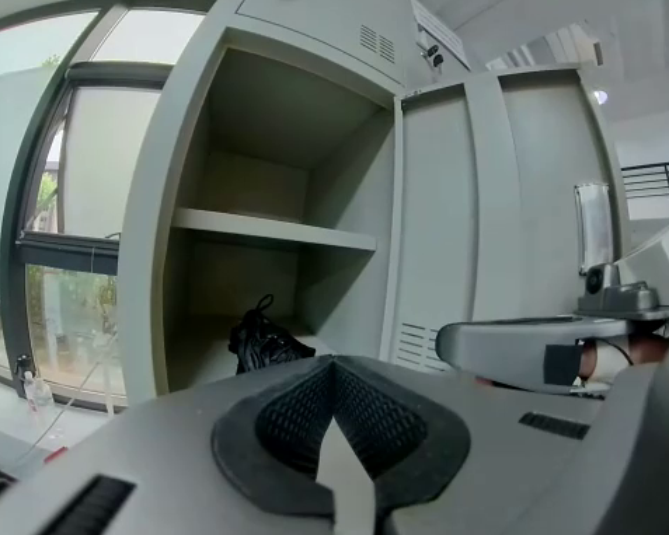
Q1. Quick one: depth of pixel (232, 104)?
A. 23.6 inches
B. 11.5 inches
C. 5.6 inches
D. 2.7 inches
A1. B.

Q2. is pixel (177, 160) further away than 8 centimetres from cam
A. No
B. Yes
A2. B.

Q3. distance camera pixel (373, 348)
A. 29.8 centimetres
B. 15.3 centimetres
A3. A.

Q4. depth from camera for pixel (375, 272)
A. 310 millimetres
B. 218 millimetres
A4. A.

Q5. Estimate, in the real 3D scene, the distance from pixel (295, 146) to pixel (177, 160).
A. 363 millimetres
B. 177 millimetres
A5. A.

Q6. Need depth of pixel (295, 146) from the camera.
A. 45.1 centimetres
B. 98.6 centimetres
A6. A.

